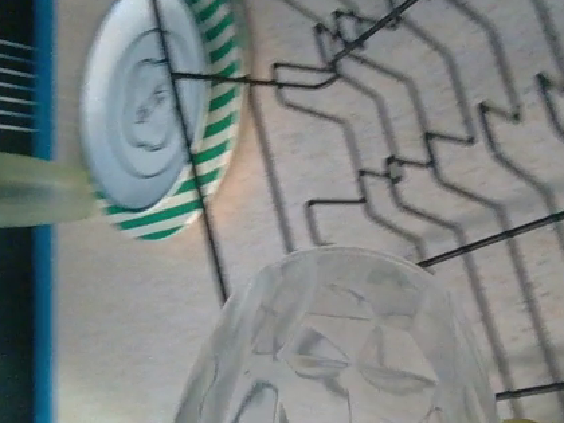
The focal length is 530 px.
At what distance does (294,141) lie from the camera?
0.403 m

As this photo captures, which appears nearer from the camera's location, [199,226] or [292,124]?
[292,124]

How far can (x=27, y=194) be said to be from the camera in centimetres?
56.4

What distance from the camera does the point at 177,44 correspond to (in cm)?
47.2

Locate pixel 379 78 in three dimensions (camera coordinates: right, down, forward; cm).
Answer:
(6.4, -8.7, 35.0)

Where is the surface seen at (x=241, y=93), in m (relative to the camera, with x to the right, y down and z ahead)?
(-0.031, -0.091, 0.419)

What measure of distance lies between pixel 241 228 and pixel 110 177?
161mm

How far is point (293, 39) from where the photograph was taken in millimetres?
407

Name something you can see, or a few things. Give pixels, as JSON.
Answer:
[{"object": "clear tumbler", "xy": [341, 399]}]

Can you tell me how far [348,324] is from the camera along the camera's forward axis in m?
0.090

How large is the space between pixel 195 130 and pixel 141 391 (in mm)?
291

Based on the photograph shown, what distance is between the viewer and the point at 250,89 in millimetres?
438

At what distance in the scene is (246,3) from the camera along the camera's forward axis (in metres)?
0.444

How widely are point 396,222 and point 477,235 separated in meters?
0.056

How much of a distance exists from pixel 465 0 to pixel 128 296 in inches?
17.04

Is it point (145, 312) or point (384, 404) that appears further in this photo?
point (145, 312)

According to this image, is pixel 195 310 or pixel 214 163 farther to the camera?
pixel 195 310

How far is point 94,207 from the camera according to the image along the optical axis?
626mm
